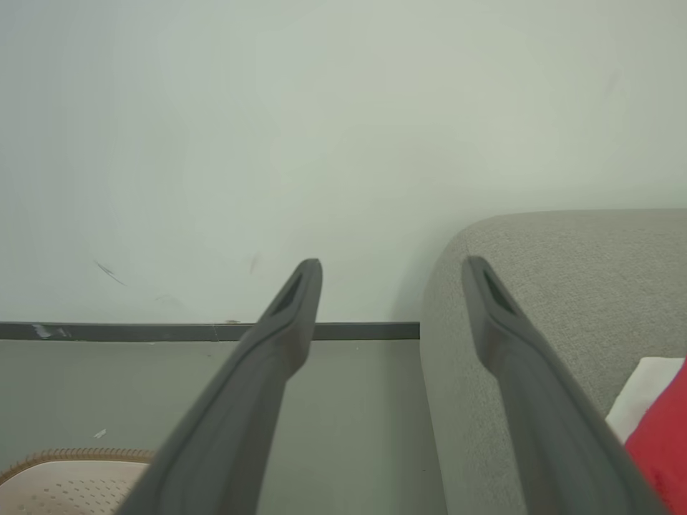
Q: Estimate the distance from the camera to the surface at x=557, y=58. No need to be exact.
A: 16in, roughly.
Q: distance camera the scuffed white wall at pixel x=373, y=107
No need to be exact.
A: Approximately 18in.
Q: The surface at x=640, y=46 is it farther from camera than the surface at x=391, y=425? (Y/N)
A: N
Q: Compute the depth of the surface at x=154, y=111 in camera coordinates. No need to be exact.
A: Somewhere near 19in.
